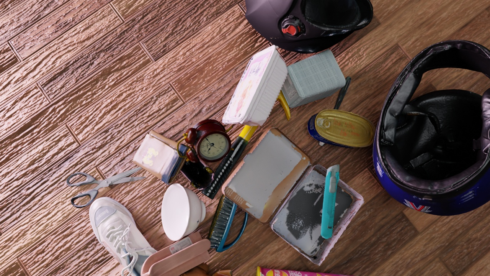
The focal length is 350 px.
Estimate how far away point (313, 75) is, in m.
0.734
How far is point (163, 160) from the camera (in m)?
0.759
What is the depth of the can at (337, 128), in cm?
78.5
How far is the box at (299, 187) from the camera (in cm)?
75.1
